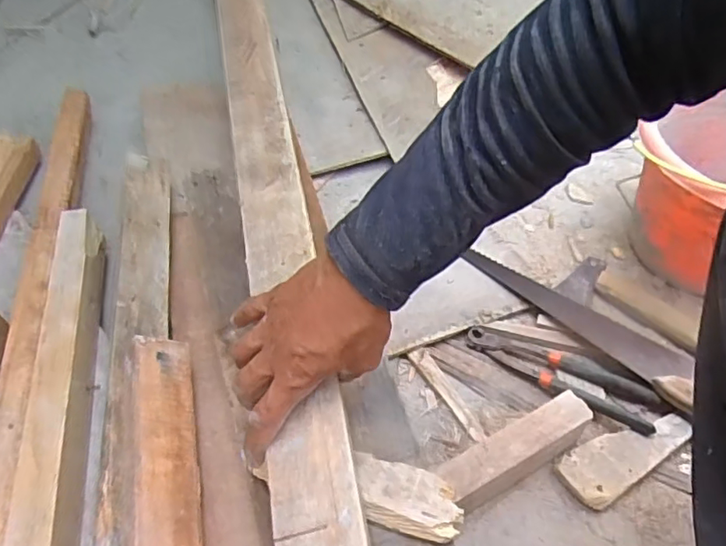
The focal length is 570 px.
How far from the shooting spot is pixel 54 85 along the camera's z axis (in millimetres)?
1158

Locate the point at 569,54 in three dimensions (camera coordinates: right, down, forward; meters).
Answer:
(0.107, -0.113, 0.296)

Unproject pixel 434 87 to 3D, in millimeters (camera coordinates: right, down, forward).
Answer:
(124, -322, 998)

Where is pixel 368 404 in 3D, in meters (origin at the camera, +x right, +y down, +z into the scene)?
(0.005, 0.119, 0.522)

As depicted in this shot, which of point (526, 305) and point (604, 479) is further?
point (526, 305)

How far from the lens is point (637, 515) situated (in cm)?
58.7

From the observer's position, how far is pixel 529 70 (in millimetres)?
310

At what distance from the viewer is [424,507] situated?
43.3 centimetres

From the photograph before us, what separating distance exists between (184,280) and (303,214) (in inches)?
9.53

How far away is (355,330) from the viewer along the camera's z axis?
1.303 feet

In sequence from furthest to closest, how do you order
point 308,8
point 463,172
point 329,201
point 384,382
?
point 308,8, point 329,201, point 384,382, point 463,172

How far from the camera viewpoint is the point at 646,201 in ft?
2.337

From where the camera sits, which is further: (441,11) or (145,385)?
(441,11)

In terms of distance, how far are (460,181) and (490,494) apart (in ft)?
1.288

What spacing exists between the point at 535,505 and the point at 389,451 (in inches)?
8.38

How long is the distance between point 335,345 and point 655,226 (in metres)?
0.494

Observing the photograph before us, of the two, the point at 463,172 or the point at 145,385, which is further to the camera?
the point at 145,385

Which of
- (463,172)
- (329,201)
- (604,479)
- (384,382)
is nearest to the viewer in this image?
(463,172)

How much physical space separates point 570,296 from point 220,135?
0.586 meters

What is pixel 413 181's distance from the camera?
357 mm

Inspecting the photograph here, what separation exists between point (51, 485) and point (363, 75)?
2.836 feet

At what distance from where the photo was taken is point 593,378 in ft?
2.176

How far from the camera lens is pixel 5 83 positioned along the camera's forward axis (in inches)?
46.30
